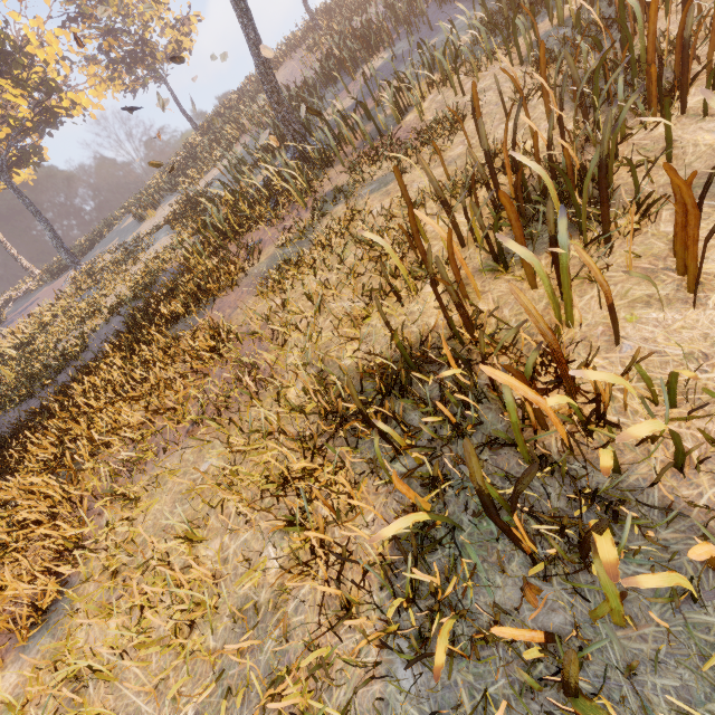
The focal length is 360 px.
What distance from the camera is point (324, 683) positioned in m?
2.39

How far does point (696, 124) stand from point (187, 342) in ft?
24.3

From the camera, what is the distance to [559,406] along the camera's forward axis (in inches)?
102

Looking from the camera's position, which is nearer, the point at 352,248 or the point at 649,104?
the point at 649,104

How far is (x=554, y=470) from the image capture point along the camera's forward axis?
7.41 ft

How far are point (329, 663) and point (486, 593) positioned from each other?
46.5 inches

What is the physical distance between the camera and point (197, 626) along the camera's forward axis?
9.98 feet

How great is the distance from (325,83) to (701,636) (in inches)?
814

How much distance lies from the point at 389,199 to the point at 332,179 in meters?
3.26

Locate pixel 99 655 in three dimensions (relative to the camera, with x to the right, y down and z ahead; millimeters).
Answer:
(-2532, 2928, 3516)

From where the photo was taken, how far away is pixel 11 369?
14.0 metres

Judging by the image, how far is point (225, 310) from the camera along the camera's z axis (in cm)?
722

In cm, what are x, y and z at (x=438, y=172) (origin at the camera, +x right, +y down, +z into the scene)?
(144, -328, 634)

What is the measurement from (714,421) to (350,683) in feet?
8.99

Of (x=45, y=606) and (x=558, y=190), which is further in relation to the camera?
(x=45, y=606)

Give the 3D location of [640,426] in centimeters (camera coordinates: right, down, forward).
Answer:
(118, 29, 149)

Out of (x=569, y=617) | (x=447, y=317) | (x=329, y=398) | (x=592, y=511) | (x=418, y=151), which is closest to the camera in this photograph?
(x=569, y=617)

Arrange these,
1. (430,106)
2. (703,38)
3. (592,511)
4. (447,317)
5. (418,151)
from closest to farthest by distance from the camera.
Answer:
(592,511)
(447,317)
(703,38)
(418,151)
(430,106)

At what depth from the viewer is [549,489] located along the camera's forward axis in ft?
7.58

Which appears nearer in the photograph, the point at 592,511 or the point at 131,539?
the point at 592,511

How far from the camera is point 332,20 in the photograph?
27.3 meters

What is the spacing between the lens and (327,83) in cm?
1752

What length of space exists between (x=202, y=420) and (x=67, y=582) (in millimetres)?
2400
